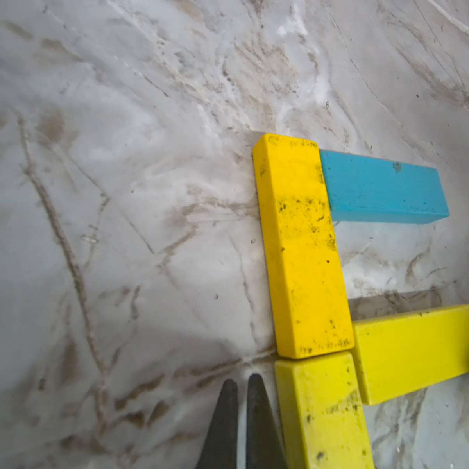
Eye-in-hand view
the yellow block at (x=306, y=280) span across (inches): 1.2
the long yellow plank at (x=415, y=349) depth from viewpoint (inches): 4.7
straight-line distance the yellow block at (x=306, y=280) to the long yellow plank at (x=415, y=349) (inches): 2.5
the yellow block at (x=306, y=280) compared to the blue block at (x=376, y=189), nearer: yellow block
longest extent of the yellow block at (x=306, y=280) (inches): 3.5
